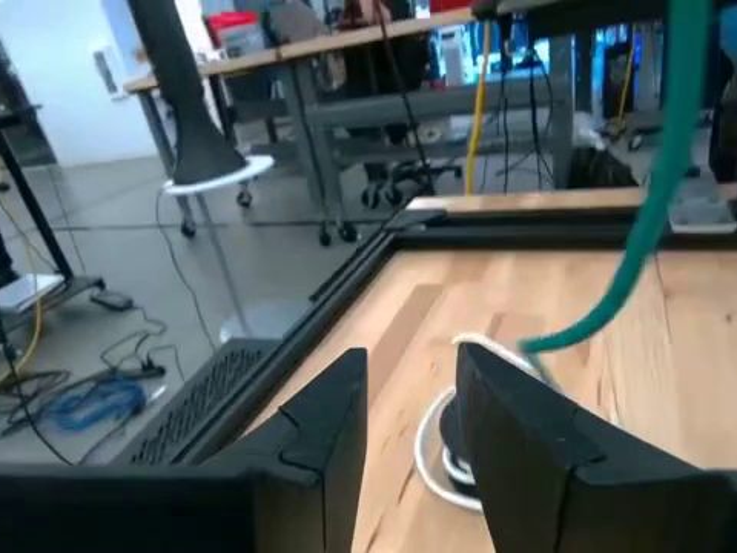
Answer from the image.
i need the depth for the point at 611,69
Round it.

322cm from the camera.

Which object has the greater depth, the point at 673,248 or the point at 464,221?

My answer is the point at 464,221.

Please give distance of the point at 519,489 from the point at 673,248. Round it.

Approximately 46cm.

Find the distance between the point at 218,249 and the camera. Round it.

The camera is 188cm from the point at 218,249.

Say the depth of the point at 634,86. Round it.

I'd estimate 328cm.

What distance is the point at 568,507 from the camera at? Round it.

About 6cm from the camera.

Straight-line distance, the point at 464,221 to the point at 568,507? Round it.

The distance is about 53cm.

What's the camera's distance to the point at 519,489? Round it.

Around 7cm.

